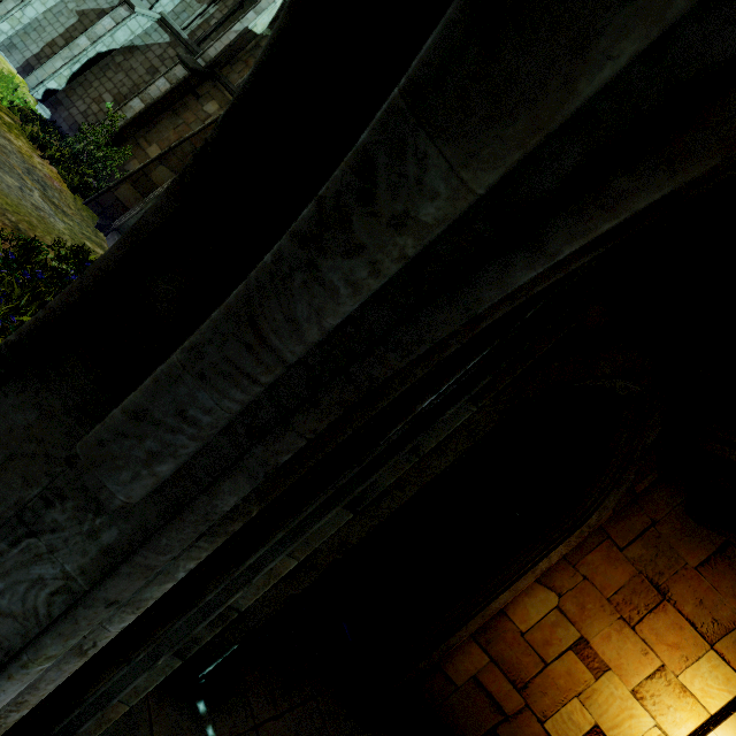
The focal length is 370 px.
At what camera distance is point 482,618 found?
5.21 metres

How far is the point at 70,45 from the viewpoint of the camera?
1341 cm

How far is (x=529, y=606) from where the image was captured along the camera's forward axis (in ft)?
18.0

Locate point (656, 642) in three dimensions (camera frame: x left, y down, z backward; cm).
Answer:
(-415, 395, -530)

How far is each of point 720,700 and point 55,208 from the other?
1522cm

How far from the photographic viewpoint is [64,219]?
880 centimetres

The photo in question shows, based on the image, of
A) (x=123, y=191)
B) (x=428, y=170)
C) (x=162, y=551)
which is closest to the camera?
(x=428, y=170)

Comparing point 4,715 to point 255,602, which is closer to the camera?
point 4,715

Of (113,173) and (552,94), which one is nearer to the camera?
(552,94)

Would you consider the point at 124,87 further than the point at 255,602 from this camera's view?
Yes

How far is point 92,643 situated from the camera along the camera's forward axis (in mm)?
986

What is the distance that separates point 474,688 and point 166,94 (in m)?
18.2

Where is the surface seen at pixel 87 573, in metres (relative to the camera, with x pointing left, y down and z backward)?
(0.64, 0.47, -0.84)

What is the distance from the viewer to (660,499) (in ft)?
17.7

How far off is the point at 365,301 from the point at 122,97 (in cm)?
1842

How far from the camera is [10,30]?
562 inches

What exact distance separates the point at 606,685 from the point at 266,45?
25.8 feet

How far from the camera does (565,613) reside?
547 cm

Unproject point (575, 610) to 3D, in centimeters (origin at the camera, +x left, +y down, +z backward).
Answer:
(-308, 359, -546)

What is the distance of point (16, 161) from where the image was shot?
8.64 m

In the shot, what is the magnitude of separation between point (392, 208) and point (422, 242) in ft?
0.20

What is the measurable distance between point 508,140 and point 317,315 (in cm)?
35

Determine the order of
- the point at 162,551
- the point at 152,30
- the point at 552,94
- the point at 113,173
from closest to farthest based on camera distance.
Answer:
the point at 552,94 → the point at 162,551 → the point at 113,173 → the point at 152,30
